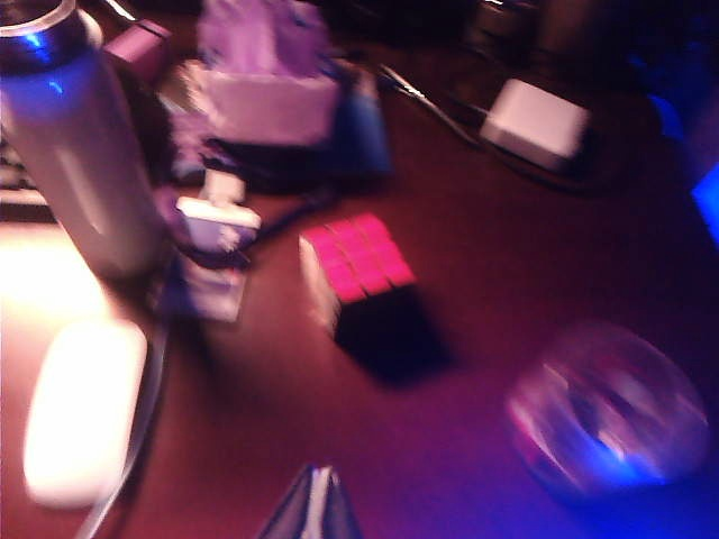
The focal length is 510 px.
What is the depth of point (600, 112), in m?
0.568
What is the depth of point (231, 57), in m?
0.407
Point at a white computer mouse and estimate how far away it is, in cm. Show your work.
Position in the image: (83, 403)
Endpoints: (63, 506), (100, 319)
Apparent size = sqrt((100 - 63)**2 + (506 - 319)**2) = 191 px
Real size ~ 12.3 cm
Distance = focal length * real size / apparent size = 510 * 12.3 / 191 = 32.8 cm
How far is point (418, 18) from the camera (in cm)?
60.8
